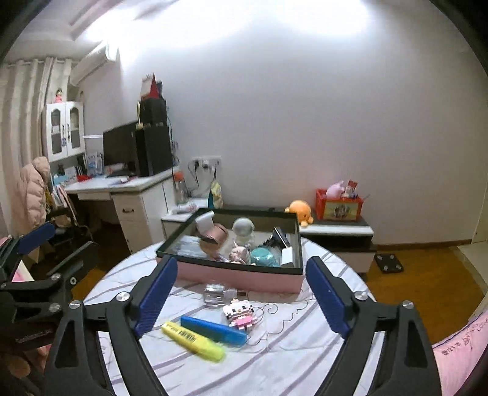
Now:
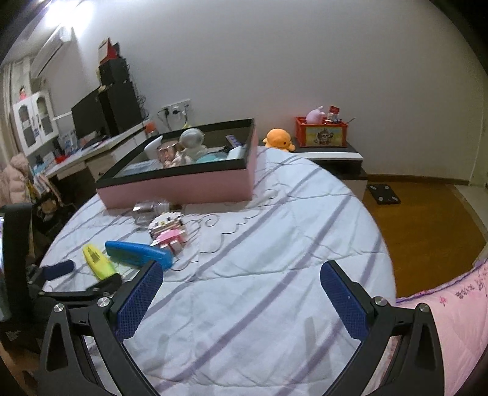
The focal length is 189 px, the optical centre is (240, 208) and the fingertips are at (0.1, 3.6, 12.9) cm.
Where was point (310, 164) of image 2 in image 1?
[340, 263]
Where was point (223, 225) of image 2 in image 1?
[282, 314]
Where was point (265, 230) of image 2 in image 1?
[312, 319]
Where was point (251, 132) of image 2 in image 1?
[297, 229]
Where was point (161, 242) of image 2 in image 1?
[239, 325]
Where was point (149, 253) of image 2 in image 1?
[231, 333]
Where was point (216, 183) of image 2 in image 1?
[277, 281]
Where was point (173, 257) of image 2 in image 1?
[246, 335]
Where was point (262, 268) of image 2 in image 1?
[311, 344]
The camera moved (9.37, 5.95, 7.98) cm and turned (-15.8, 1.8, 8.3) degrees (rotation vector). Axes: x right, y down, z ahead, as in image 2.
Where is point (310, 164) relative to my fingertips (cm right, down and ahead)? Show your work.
In image 1: (340, 263)
Lens distortion: too large to triangulate
Depth: about 29.4 cm
Right of the camera: about 11.8 cm
Down from the camera: about -7.3 cm
From the fingertips = (right, down, depth) - fingertips = (11.8, -7.3, 29.4) - (0.1, 3.6, 12.9) = (11.7, -10.9, 16.5) cm
Between the fingers? no
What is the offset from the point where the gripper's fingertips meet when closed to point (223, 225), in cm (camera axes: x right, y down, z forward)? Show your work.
In image 1: (282, 314)
Lens distortion: too large to triangulate
Depth: about 21.2 cm
Right of the camera = (x - centre x) * depth / focal length = (223 - 240) * 21.2 / 189 = -1.9 cm
Down from the camera = (y - centre y) * depth / focal length = (225 - 208) * 21.2 / 189 = 1.9 cm
From the fingertips = (right, down, depth) - fingertips = (-1.9, 1.9, 21.2) - (0.1, 3.6, 12.9) = (-2.0, -1.7, 8.3) cm
Between the fingers? no
